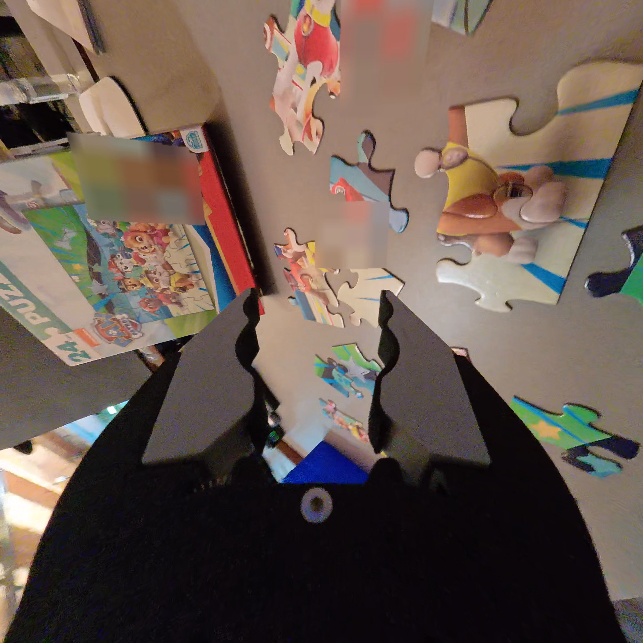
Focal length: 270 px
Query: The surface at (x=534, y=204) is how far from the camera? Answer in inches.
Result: 4.6 inches
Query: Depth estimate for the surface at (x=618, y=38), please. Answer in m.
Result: 0.082 meters
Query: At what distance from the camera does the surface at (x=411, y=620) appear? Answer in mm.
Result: 38 millimeters
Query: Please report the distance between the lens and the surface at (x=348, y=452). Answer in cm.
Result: 47.4 centimeters
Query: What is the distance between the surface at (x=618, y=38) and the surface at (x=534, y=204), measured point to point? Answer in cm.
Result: 5.0 centimeters
